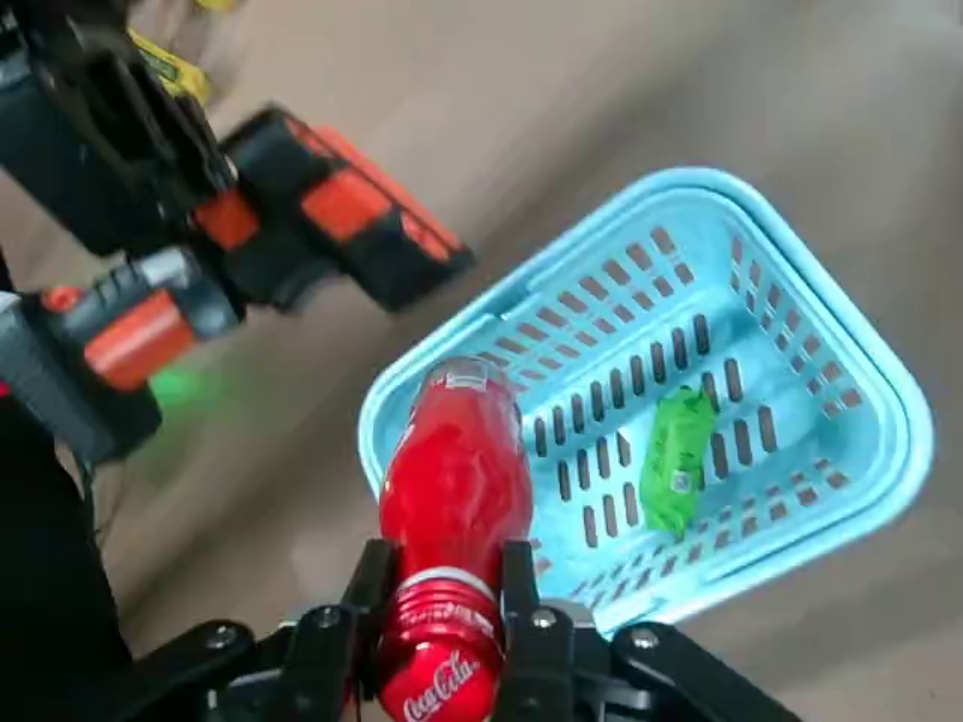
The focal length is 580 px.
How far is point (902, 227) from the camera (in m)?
0.449
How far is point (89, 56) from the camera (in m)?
0.215
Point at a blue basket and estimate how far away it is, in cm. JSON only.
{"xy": [683, 285], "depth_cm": 48.7}
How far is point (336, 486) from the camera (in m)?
0.672
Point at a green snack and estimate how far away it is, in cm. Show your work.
Location: (673, 482)
Opposite edges: (664, 529), (688, 387)
Apparent span = √((688 - 664)² + (529 - 387)²) = 144 px
Actual span ≈ 11.7 cm
Depth = focal length × actual span / apparent span = 580 × 11.7 / 144 = 47.1 cm
